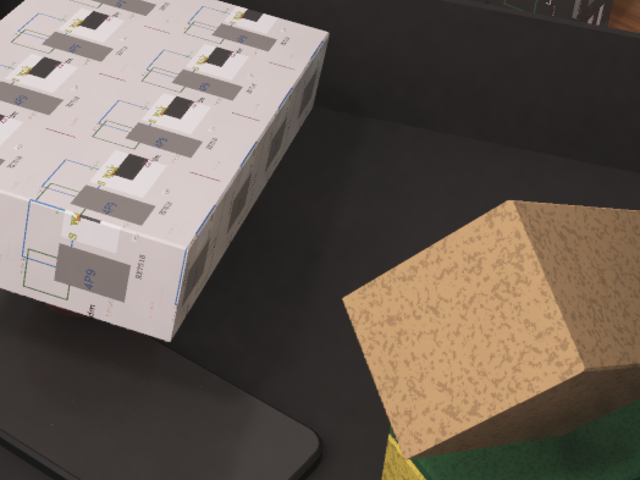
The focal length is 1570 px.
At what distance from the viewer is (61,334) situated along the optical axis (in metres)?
0.619

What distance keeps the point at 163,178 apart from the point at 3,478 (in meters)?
0.129

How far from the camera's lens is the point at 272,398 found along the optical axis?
61.3 cm

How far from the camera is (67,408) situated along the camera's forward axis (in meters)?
0.589

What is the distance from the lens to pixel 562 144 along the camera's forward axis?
0.744 meters

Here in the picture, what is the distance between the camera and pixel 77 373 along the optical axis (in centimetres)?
60.4

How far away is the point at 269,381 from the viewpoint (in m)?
0.620

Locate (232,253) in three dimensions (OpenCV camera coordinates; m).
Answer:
(-0.038, 0.006, 0.677)

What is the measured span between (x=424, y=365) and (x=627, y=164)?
0.977 feet

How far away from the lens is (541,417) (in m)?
0.498

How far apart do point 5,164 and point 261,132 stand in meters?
0.105

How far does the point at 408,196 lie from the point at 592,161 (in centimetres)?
9.5

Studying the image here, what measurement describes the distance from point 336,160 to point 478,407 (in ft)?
0.934

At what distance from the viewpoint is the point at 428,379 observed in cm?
47.5

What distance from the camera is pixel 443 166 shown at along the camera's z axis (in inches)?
28.96

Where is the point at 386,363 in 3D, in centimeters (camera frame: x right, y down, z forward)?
(2.1, 3.8, 48.5)

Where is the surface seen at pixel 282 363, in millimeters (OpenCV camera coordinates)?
(-15, 49, 628)
